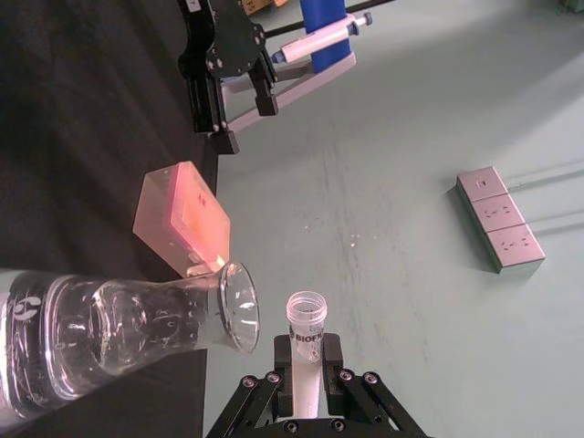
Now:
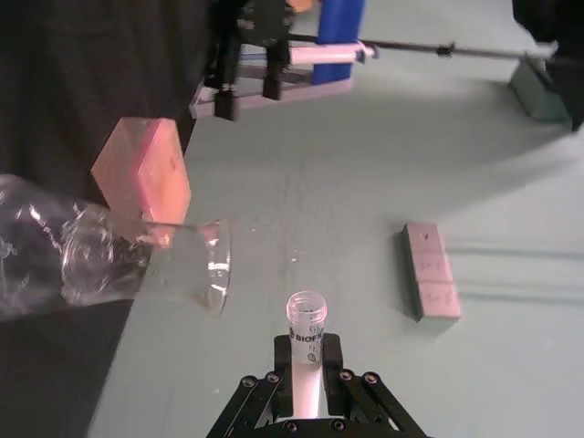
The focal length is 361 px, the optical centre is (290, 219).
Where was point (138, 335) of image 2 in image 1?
[229, 353]
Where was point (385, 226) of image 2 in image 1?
[438, 184]
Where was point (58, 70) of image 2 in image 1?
[77, 158]
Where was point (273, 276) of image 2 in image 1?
[337, 266]
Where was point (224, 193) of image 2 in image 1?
[270, 200]
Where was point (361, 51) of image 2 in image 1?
[353, 24]
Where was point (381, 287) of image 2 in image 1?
[450, 248]
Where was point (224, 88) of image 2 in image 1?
[216, 129]
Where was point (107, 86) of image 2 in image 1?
[124, 151]
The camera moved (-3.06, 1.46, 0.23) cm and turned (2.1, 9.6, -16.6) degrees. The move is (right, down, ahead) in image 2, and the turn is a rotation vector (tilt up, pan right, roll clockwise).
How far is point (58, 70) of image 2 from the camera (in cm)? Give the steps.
Same point in image 1: (77, 158)
Lens distortion: small
Corrected for the turn = (77, 158) rotated by (-2.1, -9.6, 16.6) degrees = (18, 91)
Parallax in x = 18 - 58 = -40 px
Pixels from centre = 18 - 290 = -272 px
Depth = (focal length * move right - pixels from centre * move ahead) / parallax = (361 * (-3.06) - (-272) * 0.23) / (-40) = (-1104.66 - (-62.56)) / (-40) = -1042.1 / (-40) = 26.1 cm
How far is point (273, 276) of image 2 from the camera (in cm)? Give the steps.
Same point in image 1: (337, 266)
Lens distortion: small
Corrected for the turn = (337, 266) rotated by (-2.1, -9.6, 16.6) degrees = (260, 282)
Parallax in x = 260 - 273 = -13 px
Pixels from centre = 260 - 290 = -30 px
Depth = (focal length * move right - pixels from centre * move ahead) / parallax = (361 * (-3.06) - (-30) * 0.23) / (-13) = (-1104.66 - (-6.9)) / (-13) = -1097.76 / (-13) = 84.4 cm
